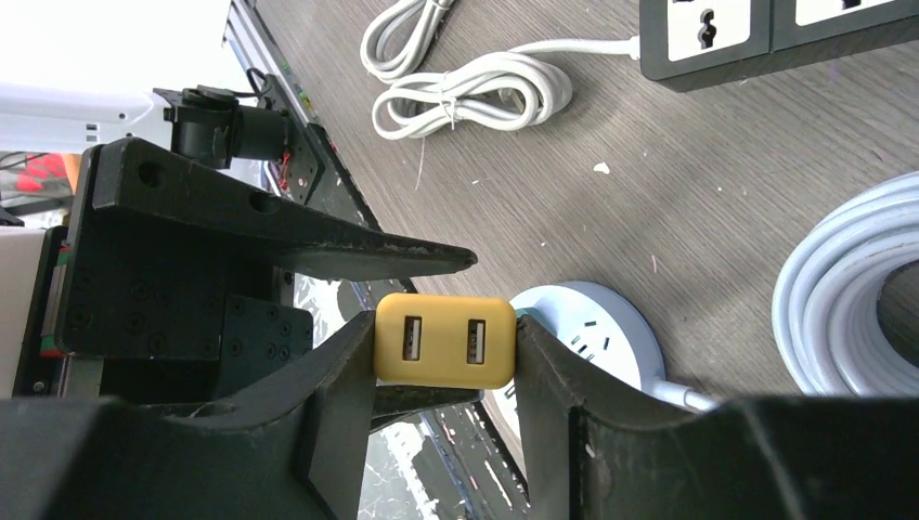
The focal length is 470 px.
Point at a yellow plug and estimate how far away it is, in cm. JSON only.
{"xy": [444, 336], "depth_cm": 13.0}
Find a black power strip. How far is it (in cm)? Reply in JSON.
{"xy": [786, 43], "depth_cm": 18.5}
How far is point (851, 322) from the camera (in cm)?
18.0
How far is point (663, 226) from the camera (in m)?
0.255
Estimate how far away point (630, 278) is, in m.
0.271
